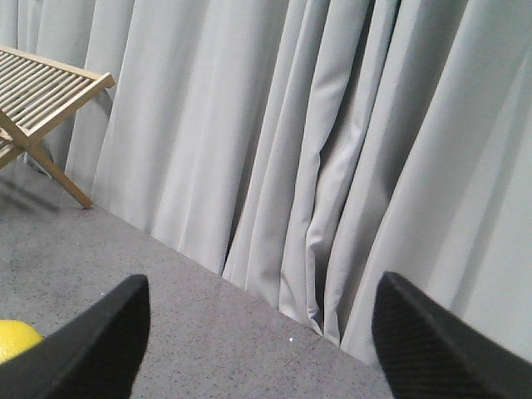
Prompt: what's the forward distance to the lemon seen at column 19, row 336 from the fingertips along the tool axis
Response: The forward distance from the fingertips along the gripper's axis to the lemon seen at column 19, row 336 is 16.8 centimeters.

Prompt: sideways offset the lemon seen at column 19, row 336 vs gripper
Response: Measured sideways from the fingers, the position of the lemon seen at column 19, row 336 is 19.6 centimeters left.

